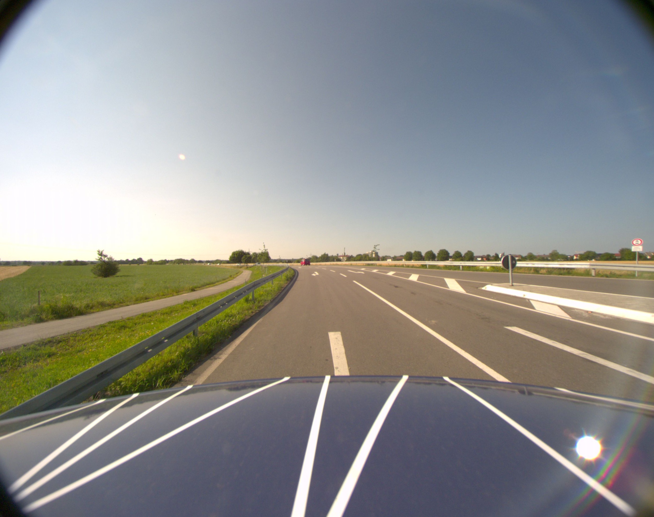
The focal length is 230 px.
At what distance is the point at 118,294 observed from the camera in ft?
58.5

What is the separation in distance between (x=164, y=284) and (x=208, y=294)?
9.89 meters

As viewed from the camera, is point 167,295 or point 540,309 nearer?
point 540,309

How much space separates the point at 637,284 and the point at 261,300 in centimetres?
1589

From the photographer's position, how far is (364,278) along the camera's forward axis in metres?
16.5

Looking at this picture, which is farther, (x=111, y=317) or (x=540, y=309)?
(x=111, y=317)

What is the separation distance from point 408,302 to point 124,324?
429 inches

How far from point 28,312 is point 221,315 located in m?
12.6

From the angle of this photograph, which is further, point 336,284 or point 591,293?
point 336,284

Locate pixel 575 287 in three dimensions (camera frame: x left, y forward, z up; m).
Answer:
(-10.48, 9.73, -1.12)

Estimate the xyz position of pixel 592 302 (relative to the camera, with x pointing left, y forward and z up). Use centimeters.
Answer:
(-736, 638, -116)

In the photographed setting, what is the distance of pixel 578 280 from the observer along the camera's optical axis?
12.0m

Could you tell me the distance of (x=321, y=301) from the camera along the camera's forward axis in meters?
8.82

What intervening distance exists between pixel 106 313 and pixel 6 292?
21529 millimetres

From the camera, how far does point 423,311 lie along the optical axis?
674cm

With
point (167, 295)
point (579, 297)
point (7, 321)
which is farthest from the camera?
point (167, 295)

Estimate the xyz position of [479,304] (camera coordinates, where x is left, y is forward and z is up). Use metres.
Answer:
(-4.83, 7.33, -1.38)

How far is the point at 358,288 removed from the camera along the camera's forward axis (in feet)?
38.5

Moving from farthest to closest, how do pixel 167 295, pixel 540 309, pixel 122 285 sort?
pixel 122 285 → pixel 167 295 → pixel 540 309

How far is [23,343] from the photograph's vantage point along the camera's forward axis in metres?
6.86

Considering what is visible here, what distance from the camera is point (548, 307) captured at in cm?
665

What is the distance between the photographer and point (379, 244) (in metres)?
45.3

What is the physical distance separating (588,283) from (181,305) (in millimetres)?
20843
